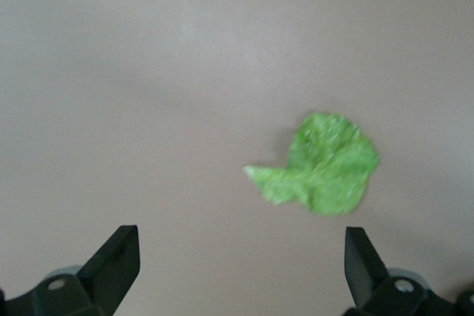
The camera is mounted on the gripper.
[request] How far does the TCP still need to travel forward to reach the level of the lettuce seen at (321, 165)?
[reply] 0.280 m in the pointing direction.
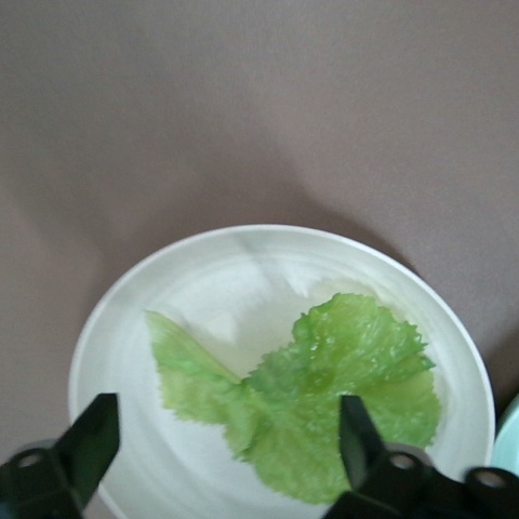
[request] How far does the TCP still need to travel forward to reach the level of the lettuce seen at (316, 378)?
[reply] 0.060 m in the pointing direction.
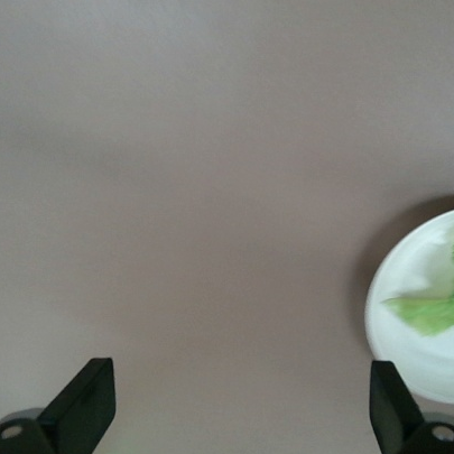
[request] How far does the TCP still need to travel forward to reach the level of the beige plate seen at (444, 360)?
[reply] 0.306 m in the pointing direction.
